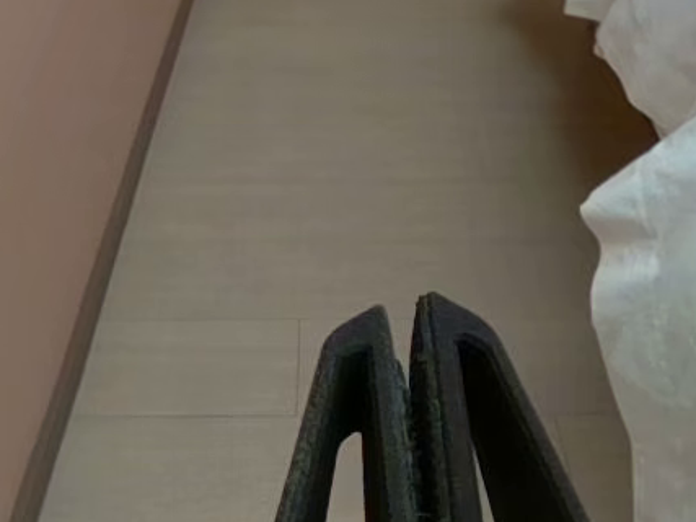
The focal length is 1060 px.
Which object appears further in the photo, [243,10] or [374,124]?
[243,10]

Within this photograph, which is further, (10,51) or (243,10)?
(243,10)

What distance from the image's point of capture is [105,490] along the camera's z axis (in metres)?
1.115

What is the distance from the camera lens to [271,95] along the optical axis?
2.070m

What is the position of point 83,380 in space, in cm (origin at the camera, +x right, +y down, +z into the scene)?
(-32.1, 14.7, 128.5)

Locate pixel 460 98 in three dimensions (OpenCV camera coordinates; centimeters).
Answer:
(20.8, -29.6, 204.6)

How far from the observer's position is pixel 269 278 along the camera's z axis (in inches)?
58.78

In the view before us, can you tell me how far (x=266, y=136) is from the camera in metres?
1.905

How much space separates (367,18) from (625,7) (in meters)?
1.360

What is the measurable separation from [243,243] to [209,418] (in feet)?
1.348

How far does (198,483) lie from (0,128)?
414 mm

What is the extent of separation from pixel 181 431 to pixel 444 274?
47.3 centimetres

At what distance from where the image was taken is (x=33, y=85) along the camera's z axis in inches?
45.58

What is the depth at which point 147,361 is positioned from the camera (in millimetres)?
1319

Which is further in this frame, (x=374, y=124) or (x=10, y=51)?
(x=374, y=124)

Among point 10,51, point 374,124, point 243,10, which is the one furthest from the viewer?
point 243,10

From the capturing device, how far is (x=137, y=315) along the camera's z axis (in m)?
1.409

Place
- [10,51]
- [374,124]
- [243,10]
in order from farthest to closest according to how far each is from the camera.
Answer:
[243,10]
[374,124]
[10,51]

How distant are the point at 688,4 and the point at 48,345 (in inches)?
28.96

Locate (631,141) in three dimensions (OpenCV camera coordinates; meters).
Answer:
(0.482, -0.199, 1.871)

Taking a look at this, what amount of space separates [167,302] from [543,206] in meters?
0.612

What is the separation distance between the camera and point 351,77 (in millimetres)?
2151

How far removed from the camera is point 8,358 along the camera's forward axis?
1039 millimetres
